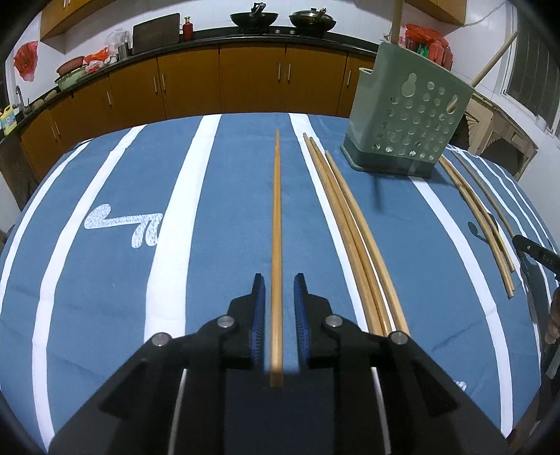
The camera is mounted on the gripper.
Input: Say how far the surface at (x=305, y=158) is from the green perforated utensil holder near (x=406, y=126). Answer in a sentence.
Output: That's roughly 11.7 centimeters.
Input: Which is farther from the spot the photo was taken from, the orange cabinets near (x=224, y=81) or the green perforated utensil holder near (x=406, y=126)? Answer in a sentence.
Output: I think the orange cabinets.
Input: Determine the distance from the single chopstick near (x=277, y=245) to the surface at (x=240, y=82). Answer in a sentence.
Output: It comes to 126.8 centimeters.
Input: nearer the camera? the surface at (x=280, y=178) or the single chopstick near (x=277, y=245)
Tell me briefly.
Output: The single chopstick near (x=277, y=245), by the look of it.
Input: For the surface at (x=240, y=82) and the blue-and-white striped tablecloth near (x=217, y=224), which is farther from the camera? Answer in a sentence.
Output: It's the surface at (x=240, y=82).
